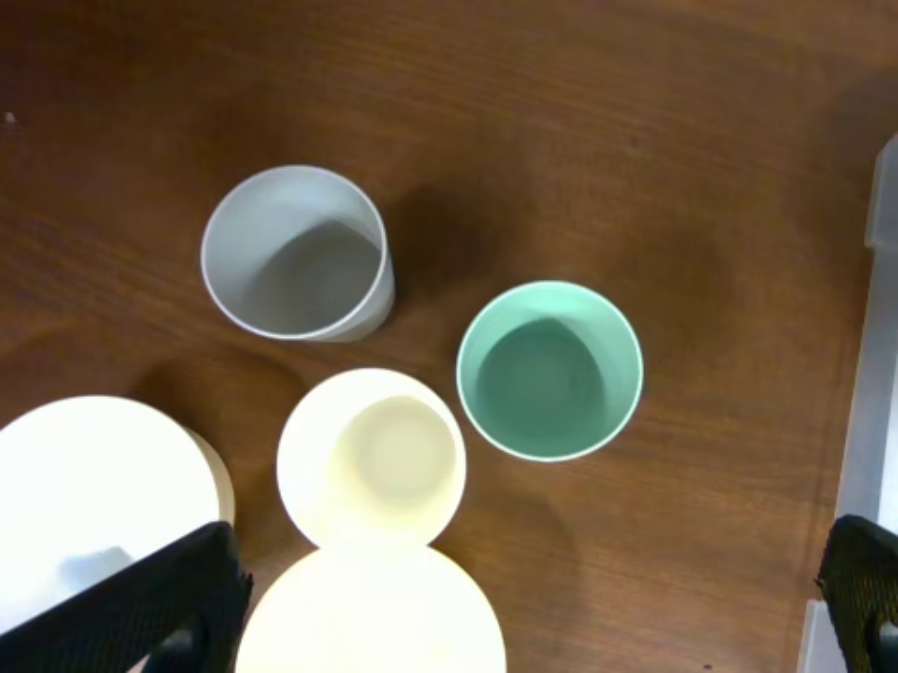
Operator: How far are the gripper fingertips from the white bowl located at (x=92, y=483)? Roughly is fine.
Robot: 13 in
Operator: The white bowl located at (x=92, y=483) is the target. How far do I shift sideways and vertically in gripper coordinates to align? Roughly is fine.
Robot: left 9 in; down 5 in
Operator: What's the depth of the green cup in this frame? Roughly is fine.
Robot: 13 in
